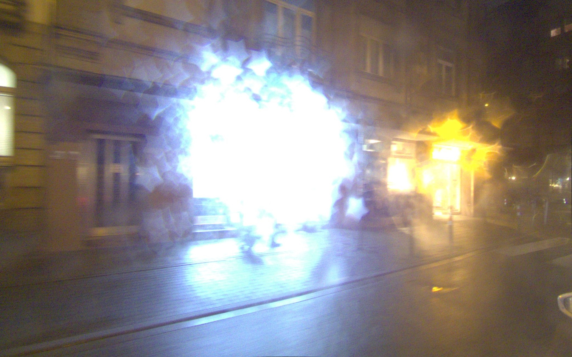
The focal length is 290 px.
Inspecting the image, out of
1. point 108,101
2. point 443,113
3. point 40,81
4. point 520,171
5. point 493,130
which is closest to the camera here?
point 40,81

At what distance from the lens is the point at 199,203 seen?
8.00 m

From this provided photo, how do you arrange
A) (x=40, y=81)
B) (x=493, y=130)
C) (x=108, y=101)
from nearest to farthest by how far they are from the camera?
(x=40, y=81) < (x=108, y=101) < (x=493, y=130)

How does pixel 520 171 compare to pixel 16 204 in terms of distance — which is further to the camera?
pixel 520 171

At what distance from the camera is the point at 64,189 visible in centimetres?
585

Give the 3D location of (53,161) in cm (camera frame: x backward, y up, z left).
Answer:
(-575, 37, 461)

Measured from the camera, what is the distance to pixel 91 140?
6397 mm

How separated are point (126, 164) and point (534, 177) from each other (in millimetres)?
36549

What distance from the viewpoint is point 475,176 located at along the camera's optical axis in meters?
13.3

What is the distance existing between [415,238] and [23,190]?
27.4ft

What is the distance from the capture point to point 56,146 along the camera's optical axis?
5767 millimetres

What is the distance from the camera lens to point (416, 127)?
962 centimetres

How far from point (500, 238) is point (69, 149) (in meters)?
10.4

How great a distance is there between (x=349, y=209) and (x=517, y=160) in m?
30.9

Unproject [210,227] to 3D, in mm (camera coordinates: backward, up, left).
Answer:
(-7996, -1221, 2119)

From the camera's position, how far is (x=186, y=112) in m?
6.97

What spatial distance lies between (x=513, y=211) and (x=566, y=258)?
4250 mm

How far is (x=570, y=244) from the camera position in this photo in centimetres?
684

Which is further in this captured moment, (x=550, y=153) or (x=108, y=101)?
(x=550, y=153)

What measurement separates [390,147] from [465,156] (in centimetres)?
526

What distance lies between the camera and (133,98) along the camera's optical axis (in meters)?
6.15

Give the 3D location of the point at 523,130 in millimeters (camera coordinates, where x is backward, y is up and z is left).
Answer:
(-30510, 5059, -24492)

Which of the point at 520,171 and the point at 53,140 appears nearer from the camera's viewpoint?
the point at 53,140
